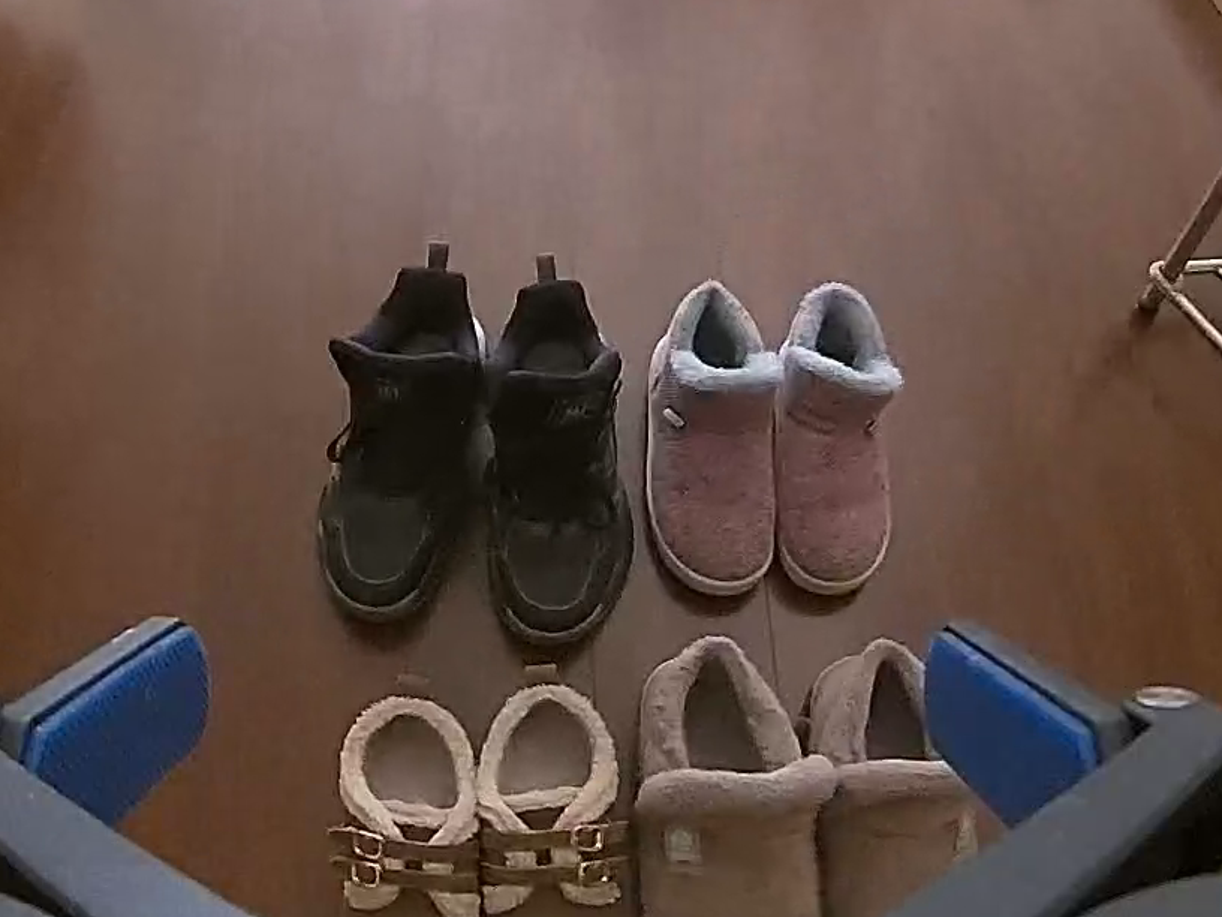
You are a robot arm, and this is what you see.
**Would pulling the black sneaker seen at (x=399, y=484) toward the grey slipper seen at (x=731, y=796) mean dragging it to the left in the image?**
no

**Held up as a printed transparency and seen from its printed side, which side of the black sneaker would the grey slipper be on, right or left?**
right

